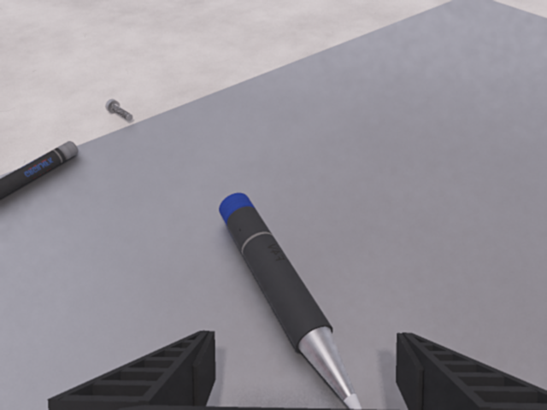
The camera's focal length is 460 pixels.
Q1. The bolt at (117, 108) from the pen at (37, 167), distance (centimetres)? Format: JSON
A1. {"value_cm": 7.2}

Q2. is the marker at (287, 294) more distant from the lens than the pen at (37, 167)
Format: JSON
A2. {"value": false}

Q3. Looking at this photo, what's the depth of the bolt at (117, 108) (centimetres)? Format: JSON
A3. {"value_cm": 31.5}

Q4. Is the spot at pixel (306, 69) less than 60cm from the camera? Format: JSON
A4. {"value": true}

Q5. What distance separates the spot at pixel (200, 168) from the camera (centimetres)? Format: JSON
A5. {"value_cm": 27.5}

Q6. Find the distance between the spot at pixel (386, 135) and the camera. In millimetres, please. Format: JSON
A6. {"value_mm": 295}

